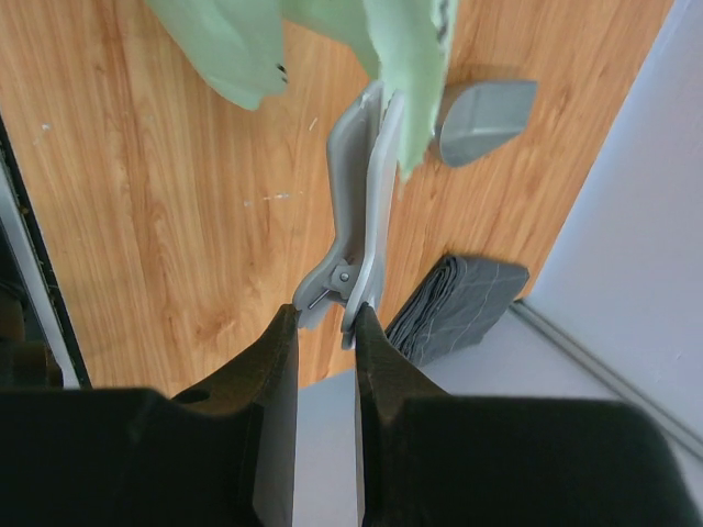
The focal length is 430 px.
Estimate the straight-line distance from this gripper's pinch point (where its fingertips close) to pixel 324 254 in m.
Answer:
0.297

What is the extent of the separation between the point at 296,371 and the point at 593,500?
0.065m

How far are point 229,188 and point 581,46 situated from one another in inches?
16.89

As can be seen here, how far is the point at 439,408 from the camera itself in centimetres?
3.3

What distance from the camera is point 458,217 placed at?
540 mm

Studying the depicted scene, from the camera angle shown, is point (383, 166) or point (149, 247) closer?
point (383, 166)

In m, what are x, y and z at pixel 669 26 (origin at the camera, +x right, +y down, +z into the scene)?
(0.417, -0.303, 0.550)

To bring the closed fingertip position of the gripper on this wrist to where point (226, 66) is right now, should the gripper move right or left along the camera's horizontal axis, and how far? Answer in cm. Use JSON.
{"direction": "left", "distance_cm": 4.3}

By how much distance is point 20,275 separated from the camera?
0.290 m

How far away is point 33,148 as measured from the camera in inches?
10.06

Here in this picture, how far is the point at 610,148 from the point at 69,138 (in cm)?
69.1

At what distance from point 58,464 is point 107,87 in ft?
0.943

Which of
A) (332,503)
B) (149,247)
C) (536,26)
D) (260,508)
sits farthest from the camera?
(332,503)

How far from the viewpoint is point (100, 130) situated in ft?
0.884

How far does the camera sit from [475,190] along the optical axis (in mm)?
527

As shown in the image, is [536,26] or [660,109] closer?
[536,26]

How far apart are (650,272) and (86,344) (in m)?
0.736

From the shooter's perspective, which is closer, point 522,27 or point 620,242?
point 522,27

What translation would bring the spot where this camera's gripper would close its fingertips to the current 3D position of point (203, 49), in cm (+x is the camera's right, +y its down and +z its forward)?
(-5.1, -10.4, 2.0)

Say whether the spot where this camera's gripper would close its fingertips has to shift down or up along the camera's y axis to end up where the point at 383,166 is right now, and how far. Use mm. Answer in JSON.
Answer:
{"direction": "up", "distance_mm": 46}

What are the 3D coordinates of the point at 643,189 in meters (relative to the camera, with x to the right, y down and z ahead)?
(0.434, -0.105, 0.623)

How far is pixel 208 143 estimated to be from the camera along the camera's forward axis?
312 millimetres

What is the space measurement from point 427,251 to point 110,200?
1.200 feet

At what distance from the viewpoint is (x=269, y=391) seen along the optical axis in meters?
0.077

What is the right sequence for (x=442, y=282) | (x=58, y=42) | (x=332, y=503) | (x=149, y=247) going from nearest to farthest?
1. (x=58, y=42)
2. (x=149, y=247)
3. (x=332, y=503)
4. (x=442, y=282)

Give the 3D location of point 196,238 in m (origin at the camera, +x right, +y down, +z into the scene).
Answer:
(-0.125, -0.018, 0.351)

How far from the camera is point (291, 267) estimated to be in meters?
0.430
